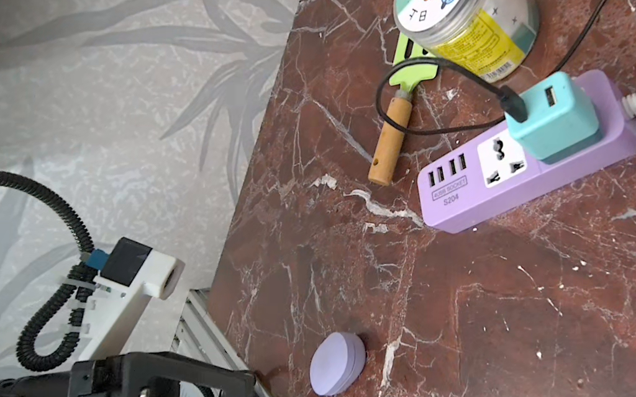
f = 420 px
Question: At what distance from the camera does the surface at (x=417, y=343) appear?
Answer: 0.345 m

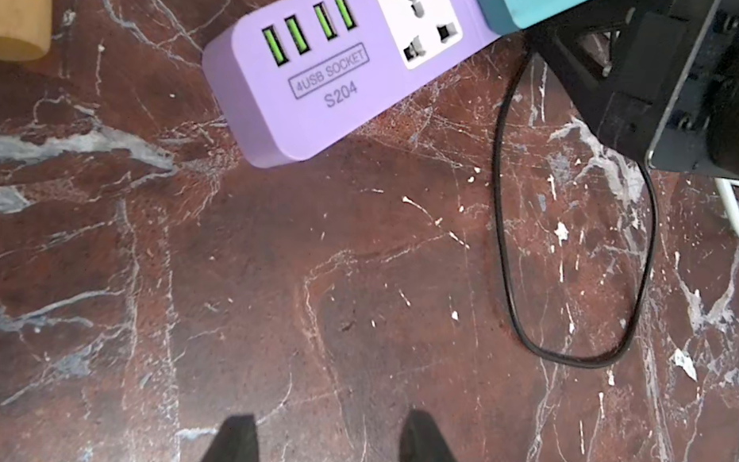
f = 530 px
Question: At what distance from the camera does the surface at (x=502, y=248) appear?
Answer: 0.270 m

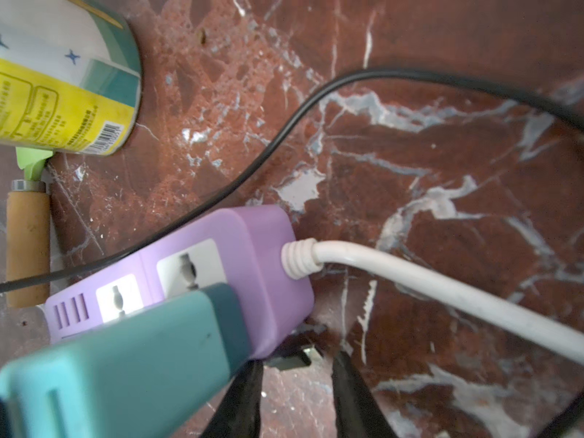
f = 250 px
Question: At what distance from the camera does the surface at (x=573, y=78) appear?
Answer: 0.066 m

